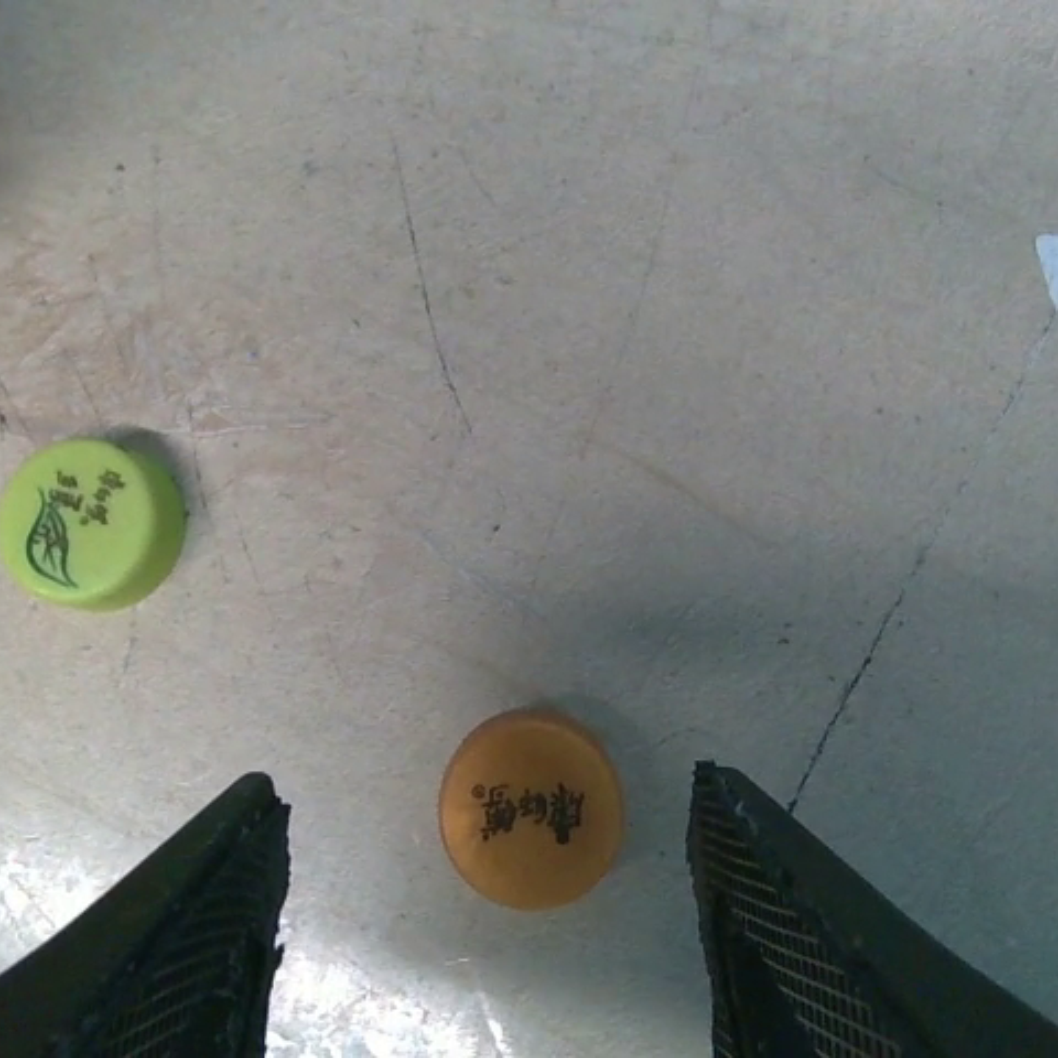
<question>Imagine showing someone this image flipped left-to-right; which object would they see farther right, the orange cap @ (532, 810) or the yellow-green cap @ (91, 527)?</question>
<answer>The yellow-green cap.</answer>
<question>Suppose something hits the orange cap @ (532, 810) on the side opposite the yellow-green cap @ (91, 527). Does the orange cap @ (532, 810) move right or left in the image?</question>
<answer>Left.</answer>
